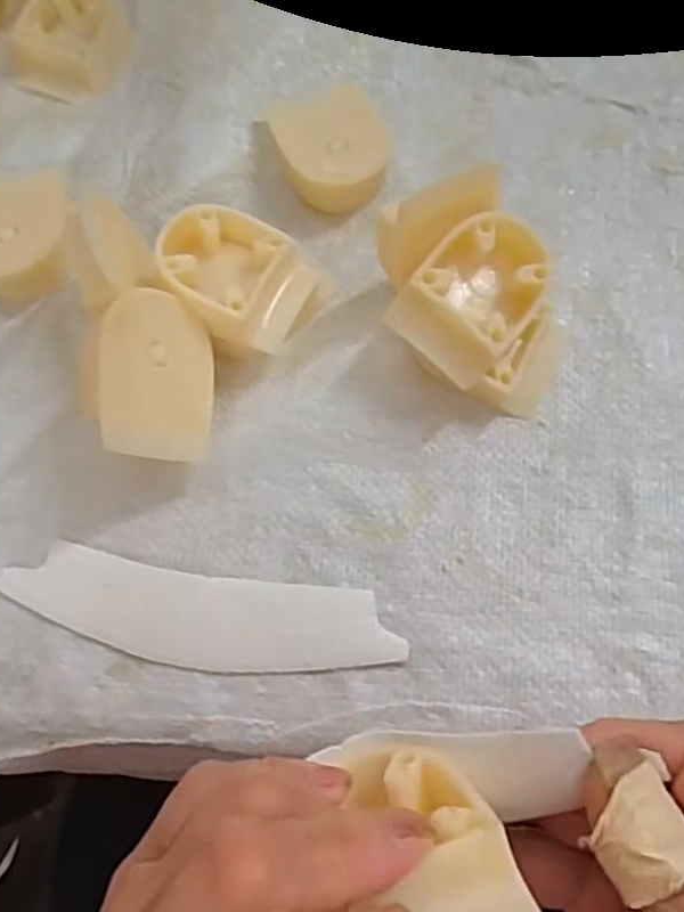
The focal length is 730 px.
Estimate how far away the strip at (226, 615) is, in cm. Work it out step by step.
Edge pixels: (0, 584), (408, 650)
Real span: about 16.2 cm
Span in the image = sqrt((408 - 0)^2 + (650 - 584)^2) = 413 px
Distance = focal length * real span / span in the image = 730 * 16.2 / 413 = 28.6 cm
